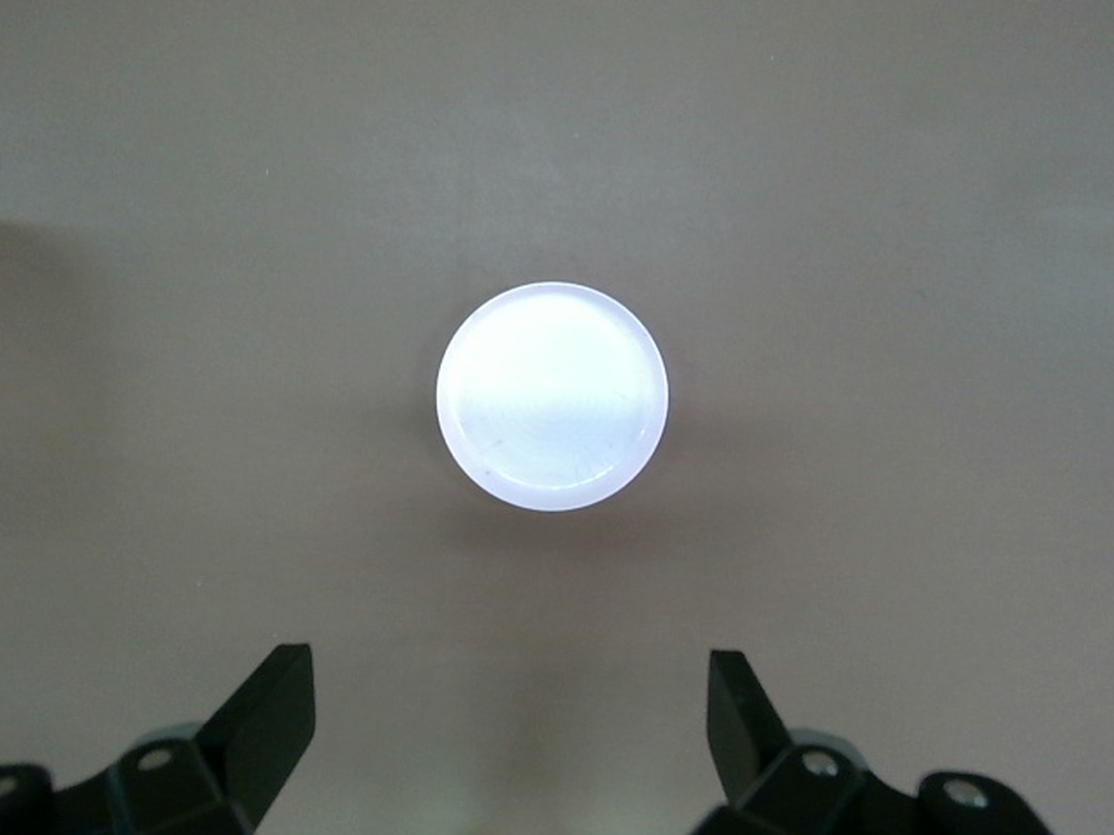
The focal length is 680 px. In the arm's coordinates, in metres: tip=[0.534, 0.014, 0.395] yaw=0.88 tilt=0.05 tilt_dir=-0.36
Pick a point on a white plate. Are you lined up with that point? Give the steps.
White plate: pixel (550, 381)
Spot straight below the gripper: (535, 415)
Offset right in the picture ≈ 0.013 m
Offset up in the picture ≈ 0.027 m
Picture right, in the arm's axes = (cos(yaw), sin(yaw)) = (cos(0.88), sin(0.88)) = (0.637, 0.771)
Picture up, in the arm's axes = (-sin(yaw), cos(yaw)) = (-0.771, 0.637)
Move = offset right × picture right + offset up × picture up = 0.013 × (0.637, 0.771) + 0.027 × (-0.771, 0.637) = (-0.013, 0.027) m
New position = tip + move = (0.534, 0.014) + (-0.013, 0.027) = (0.521, 0.041) m
Distance to move = √((-0.013)² + 0.027²) = 0.030 m
Lined up (within 0.02 m)? 0.030 ≥ 0.02, so no
